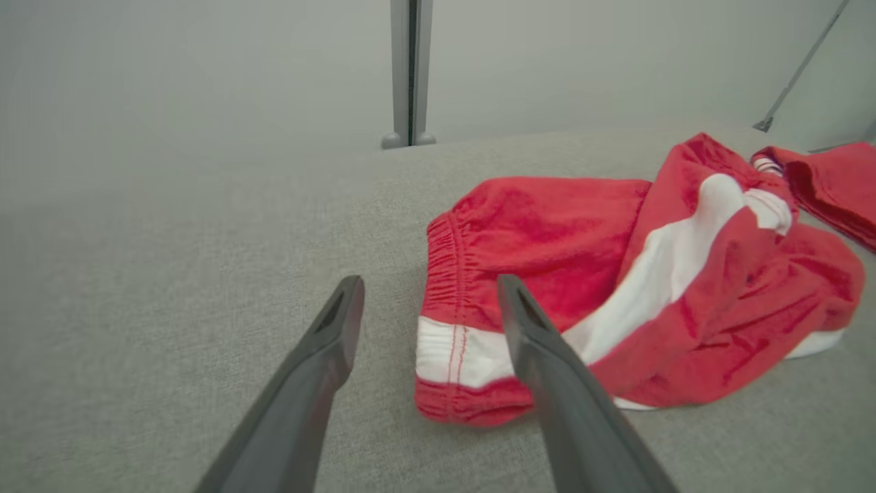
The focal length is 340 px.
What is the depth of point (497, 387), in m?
0.119
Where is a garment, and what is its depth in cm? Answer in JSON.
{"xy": [692, 288], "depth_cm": 15.1}
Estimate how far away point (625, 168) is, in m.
0.337
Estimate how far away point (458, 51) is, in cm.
58.3
